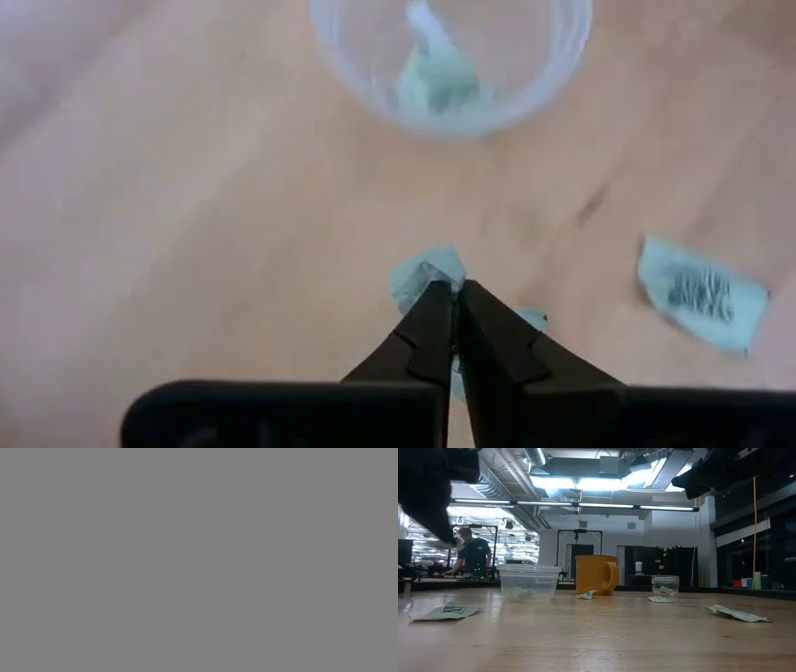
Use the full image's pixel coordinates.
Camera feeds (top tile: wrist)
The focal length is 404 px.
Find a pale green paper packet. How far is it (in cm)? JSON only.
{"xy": [703, 292], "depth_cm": 19.8}
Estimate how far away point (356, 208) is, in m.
0.20
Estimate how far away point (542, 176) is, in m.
0.20
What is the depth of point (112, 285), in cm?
18.6
